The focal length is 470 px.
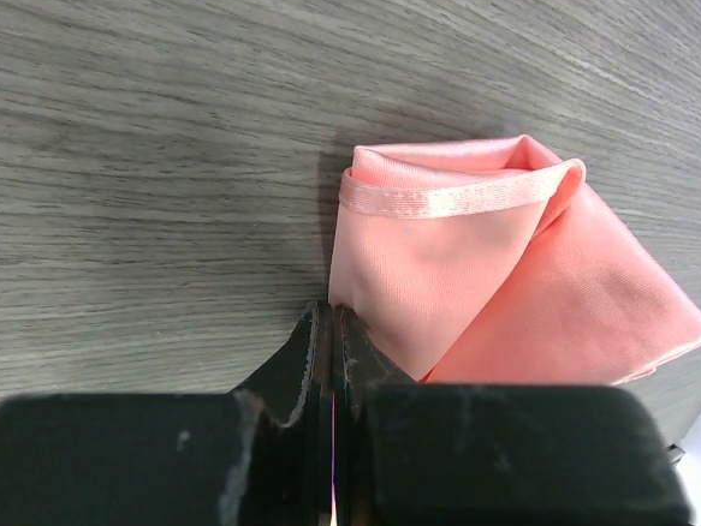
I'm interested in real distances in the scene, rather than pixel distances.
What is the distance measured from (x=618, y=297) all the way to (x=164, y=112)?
0.434 feet

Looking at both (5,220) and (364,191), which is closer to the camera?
(5,220)

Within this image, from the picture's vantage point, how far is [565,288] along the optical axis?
14.8cm

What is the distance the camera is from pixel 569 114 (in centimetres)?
17.9

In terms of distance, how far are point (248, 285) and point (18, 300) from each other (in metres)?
0.054

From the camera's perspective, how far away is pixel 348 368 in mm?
91

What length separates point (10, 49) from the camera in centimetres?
8.1

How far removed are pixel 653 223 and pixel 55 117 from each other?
291 millimetres

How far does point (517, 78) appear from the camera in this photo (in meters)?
0.155

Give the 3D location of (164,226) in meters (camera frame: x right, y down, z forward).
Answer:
(-0.045, -0.009, 0.112)

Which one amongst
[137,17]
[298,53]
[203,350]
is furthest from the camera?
[203,350]

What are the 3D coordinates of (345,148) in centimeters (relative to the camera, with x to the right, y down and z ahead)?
(-0.1, -3.2, 13.0)

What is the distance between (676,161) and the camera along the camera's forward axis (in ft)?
0.817

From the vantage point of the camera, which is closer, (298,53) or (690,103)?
(298,53)

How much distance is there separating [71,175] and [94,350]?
0.045 metres

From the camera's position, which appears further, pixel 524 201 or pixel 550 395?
pixel 524 201

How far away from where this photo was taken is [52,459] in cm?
3.1

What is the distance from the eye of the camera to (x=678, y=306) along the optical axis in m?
0.130

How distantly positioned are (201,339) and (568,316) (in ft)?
0.362

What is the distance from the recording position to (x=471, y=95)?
14.7 centimetres

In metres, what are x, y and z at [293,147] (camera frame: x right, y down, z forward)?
(-0.015, -0.030, 0.121)

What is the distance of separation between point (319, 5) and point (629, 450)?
0.356 ft

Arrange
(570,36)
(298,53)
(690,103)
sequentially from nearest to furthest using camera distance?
(298,53) → (570,36) → (690,103)
